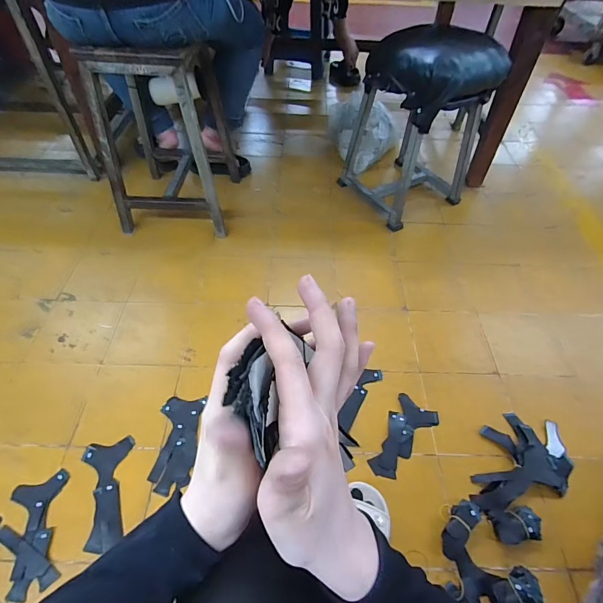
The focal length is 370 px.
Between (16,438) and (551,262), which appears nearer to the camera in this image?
(16,438)

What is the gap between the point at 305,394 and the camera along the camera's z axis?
20.3 cm

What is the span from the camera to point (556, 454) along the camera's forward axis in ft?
2.58

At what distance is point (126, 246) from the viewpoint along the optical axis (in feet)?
3.77

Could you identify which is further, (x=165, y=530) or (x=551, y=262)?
(x=551, y=262)

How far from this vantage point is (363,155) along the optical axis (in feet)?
4.50

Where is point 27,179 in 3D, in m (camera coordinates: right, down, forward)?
(-0.988, -0.441, 1.315)

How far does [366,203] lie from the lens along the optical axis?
4.220ft

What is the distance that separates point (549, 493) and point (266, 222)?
1.03m

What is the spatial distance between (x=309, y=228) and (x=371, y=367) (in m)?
0.53

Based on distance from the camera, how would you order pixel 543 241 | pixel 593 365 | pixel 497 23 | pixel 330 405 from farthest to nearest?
1. pixel 497 23
2. pixel 543 241
3. pixel 593 365
4. pixel 330 405

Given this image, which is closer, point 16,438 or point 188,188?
point 16,438

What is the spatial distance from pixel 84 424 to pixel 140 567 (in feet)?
2.34

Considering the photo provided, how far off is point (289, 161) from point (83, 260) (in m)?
0.86

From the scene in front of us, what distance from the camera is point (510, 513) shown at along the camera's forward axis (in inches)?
28.01

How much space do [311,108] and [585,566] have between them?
2141 mm

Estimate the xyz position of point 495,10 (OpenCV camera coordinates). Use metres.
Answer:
(0.704, -1.057, 1.328)

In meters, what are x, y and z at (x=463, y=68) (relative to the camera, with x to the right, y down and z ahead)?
(0.403, -0.580, 0.909)

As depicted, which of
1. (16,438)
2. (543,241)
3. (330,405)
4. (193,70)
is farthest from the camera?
(543,241)

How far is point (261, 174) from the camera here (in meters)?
1.44

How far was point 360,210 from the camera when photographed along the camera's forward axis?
126.3 centimetres

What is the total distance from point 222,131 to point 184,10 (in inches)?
16.06

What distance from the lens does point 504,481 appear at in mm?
754
